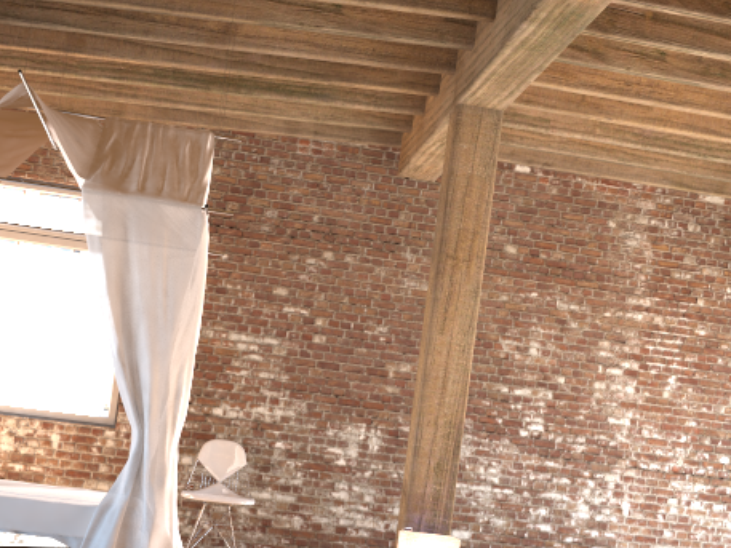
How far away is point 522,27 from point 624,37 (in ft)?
3.41

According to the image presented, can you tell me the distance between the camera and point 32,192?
11.0 meters

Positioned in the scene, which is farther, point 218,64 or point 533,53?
point 218,64

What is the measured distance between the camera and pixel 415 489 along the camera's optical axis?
27.6ft

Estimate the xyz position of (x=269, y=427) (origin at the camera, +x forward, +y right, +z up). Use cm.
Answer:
(1097, -74, -120)

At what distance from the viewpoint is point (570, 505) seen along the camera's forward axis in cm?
1120

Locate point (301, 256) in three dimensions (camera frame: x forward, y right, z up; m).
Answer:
(11.16, -0.50, 0.13)

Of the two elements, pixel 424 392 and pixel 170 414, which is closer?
pixel 170 414

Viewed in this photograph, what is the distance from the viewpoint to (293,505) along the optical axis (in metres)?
10.9

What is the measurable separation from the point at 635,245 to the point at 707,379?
4.14 ft

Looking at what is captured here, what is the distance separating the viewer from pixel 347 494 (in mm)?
10989

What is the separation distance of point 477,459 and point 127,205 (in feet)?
15.1

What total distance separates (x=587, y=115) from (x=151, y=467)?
4054 millimetres

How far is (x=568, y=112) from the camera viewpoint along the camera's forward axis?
965 cm

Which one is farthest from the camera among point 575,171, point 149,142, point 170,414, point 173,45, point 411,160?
point 575,171

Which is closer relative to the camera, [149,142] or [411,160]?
[149,142]

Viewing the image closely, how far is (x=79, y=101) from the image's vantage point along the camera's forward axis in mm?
11017

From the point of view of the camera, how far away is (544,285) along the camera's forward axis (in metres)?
11.4

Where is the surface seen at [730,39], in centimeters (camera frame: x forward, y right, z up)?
(798, 205, 132)

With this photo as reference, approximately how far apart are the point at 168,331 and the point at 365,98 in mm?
3203

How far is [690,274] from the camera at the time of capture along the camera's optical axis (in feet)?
37.9

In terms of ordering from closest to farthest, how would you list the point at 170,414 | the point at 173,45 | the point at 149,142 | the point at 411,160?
the point at 170,414
the point at 149,142
the point at 173,45
the point at 411,160

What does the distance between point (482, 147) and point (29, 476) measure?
445 cm
